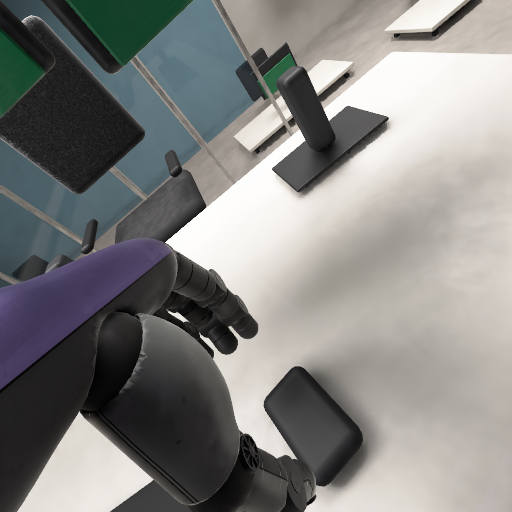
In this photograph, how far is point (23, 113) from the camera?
1.259 metres

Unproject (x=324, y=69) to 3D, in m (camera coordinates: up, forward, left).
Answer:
(1.588, 2.517, -0.583)

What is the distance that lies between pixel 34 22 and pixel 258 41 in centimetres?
262.8

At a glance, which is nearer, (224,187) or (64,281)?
(64,281)

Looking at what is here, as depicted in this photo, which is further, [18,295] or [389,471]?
[389,471]

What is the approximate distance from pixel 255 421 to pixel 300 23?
3.962 metres

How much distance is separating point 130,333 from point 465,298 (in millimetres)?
347

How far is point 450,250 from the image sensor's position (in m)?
0.363

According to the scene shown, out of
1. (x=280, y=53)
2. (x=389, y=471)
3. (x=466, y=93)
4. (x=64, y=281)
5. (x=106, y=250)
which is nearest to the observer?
(x=64, y=281)

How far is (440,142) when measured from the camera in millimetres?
471

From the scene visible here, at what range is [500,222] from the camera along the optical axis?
34.9 centimetres

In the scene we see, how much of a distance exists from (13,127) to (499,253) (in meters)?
1.711

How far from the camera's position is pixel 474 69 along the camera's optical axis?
0.525 m

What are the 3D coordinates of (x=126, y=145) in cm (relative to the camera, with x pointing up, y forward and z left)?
(54.4, 145.6, 63.8)

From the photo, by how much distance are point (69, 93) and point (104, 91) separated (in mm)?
139

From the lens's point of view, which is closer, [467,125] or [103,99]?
[467,125]

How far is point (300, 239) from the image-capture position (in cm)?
52.0

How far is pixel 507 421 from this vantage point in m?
0.252

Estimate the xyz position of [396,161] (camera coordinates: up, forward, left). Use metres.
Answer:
(0.160, 0.500, -0.238)

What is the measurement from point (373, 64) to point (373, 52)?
211 mm

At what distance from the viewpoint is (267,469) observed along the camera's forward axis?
0.525ft

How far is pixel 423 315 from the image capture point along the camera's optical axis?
33.7 centimetres

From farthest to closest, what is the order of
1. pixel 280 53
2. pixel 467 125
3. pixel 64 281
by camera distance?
pixel 280 53
pixel 467 125
pixel 64 281
